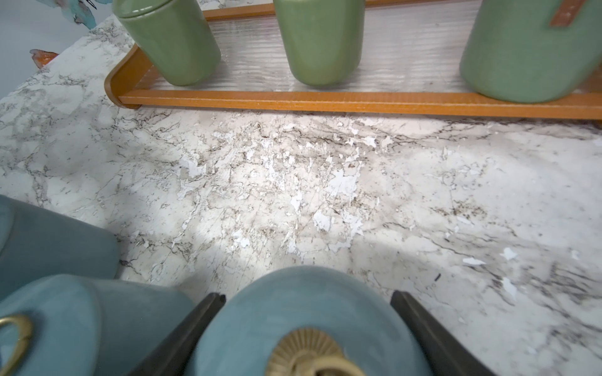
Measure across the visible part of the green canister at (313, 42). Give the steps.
Physical size ≈ 7.0 cm
Opposite edges: (283, 42), (362, 42)
Size in pixels = 362 − 283 = 79 px
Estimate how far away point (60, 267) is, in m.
0.137
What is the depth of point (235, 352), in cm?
5.7
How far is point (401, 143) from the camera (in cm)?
18.5
